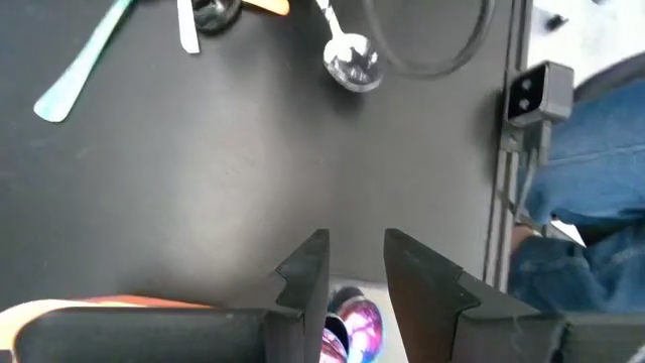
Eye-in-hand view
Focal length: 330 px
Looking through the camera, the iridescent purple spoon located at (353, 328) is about 23.5cm away.
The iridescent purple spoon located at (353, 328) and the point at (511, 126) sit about 22.6cm from each other.
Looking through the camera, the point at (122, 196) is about 26.1cm away.
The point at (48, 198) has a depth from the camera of 25.5cm.
